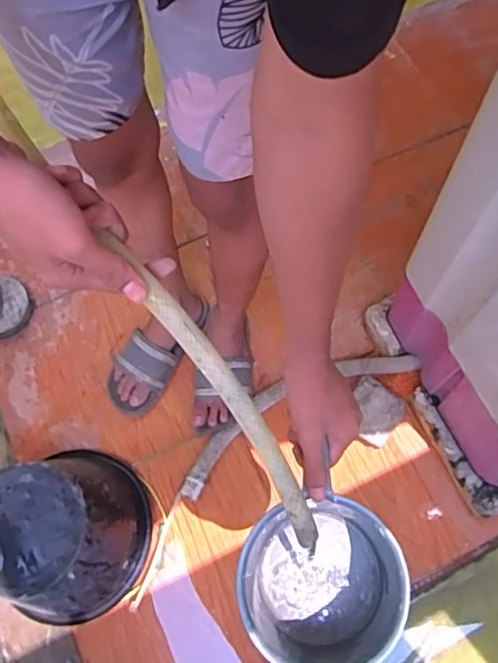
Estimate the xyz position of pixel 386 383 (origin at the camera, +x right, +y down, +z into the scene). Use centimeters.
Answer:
(26.3, 10.1, 111.4)

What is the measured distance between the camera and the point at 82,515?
0.87m

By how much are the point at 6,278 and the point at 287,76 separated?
108.6 centimetres

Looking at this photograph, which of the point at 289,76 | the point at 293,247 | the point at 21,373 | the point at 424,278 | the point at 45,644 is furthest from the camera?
the point at 21,373

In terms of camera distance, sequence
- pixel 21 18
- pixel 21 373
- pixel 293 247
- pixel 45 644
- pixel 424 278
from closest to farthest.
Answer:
pixel 293 247
pixel 21 18
pixel 424 278
pixel 45 644
pixel 21 373

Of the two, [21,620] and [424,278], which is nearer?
[424,278]

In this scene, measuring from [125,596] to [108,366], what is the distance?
435 millimetres

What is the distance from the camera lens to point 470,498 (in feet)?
3.43

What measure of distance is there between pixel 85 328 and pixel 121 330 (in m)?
0.07

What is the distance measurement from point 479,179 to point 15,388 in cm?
94.4

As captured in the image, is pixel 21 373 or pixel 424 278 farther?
pixel 21 373

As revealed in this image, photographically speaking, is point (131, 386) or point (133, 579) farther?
point (131, 386)

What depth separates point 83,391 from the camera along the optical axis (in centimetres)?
117.2

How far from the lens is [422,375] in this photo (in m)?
1.09

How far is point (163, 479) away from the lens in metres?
1.10

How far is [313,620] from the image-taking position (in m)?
0.62

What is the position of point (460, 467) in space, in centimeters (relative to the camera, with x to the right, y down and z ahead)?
(37.5, 24.2, 103.4)

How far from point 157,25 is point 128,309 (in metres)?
0.77

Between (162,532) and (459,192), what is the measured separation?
761mm

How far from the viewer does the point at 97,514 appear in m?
0.91

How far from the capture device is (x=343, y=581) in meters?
0.63

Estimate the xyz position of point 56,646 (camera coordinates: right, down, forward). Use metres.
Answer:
(-0.333, 0.547, 1.017)

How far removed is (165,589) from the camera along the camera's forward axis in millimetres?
1021
